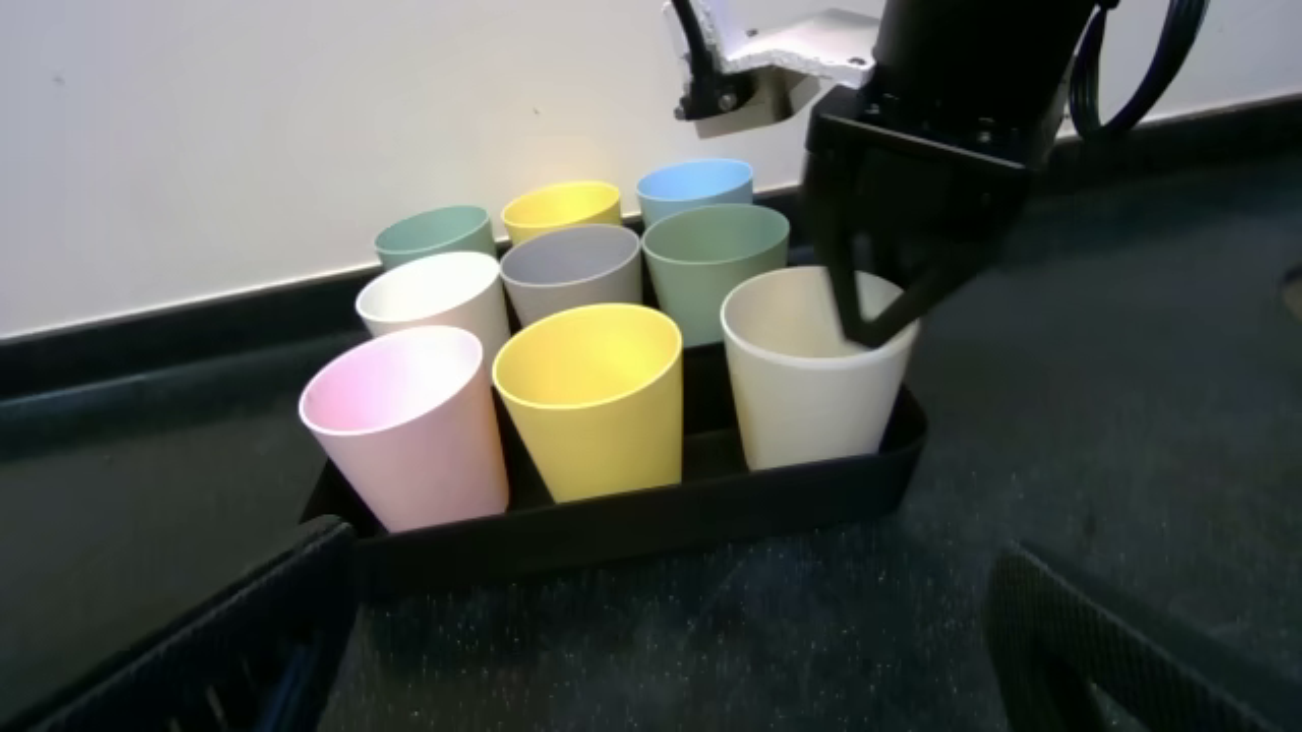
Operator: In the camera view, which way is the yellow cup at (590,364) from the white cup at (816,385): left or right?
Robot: left
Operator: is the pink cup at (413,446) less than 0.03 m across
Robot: no
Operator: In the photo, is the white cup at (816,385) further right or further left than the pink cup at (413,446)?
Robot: right
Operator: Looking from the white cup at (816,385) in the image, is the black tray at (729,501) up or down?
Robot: down
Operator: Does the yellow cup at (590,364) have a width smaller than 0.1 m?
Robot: yes
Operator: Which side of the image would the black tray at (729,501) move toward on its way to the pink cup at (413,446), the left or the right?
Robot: left
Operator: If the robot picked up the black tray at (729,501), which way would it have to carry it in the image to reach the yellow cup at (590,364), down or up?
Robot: up
